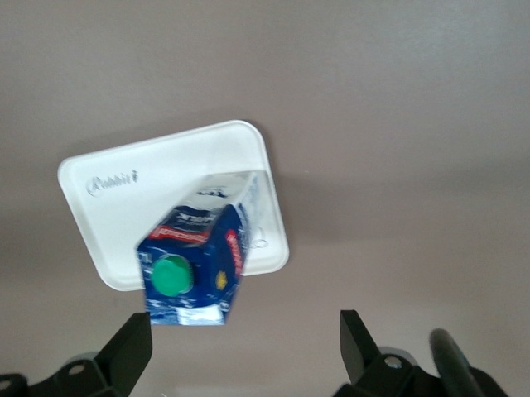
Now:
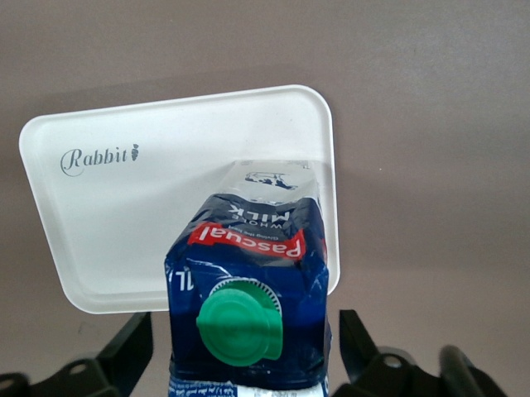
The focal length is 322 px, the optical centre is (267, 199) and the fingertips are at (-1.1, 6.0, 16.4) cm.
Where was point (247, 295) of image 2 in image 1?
[170, 262]
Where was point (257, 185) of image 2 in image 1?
[204, 197]
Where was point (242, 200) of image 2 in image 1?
[190, 209]
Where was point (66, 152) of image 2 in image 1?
[89, 180]
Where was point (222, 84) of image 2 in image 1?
[187, 124]
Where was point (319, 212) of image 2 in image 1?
[235, 212]
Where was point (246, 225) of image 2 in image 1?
[185, 225]
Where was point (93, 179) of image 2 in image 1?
[110, 196]
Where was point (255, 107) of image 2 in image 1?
[211, 137]
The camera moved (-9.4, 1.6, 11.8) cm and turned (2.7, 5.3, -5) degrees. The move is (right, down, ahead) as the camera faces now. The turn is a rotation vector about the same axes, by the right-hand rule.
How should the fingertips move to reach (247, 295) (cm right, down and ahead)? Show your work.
In image 1: (170, 262)
Lens distortion: small
With the camera's turn undone = (170, 262) rotated by (-2.7, -5.3, 5) degrees = (129, 270)
Shift in x = 129 - 247 = -118 px
Pixels from centre = 129 - 267 = -138 px
Depth = (focal length × move right - pixels from centre × move ahead) / shift = (322 × (-9.4) - (-138) × 11.8) / (-118) = (-3026.8 - (-1628.4)) / (-118) = -1398.4 / (-118) = 11.9 cm
Right of the camera = (x - centre x) × depth / focal length = (247 - 267) × 11.9 / 322 = -0.7 cm
Down from the camera = (y - centre y) × depth / focal length = (295 - 199) × 11.9 / 322 = 3.5 cm
From the fingertips = (right, down, depth) - fingertips = (-0.7, 3.5, 11.9) - (-1.1, 6.0, 16.4) = (0.4, -2.5, -4.5) cm
Is that point where the fingertips would close? no
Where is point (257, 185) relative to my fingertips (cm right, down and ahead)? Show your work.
In image 1: (204, 197)
Lens distortion: small
With the camera's turn undone = (204, 197) rotated by (-2.7, -5.3, 5) degrees = (172, 205)
Shift in x = 172 - 257 = -85 px
Pixels from centre = 172 - 267 = -95 px
Depth = (focal length × move right - pixels from centre × move ahead) / shift = (322 × (-9.4) - (-95) × 11.8) / (-85) = (-3026.8 - (-1121)) / (-85) = -1905.8 / (-85) = 22.4 cm
Right of the camera = (x - centre x) × depth / focal length = (257 - 267) × 22.4 / 322 = -0.7 cm
Down from the camera = (y - centre y) × depth / focal length = (185 - 199) × 22.4 / 322 = -1.0 cm
From the fingertips = (right, down, depth) - fingertips = (-0.7, -1.0, 22.4) - (-1.1, 6.0, 16.4) = (0.4, -7.0, 6.0) cm
Is that point where the fingertips would close? no
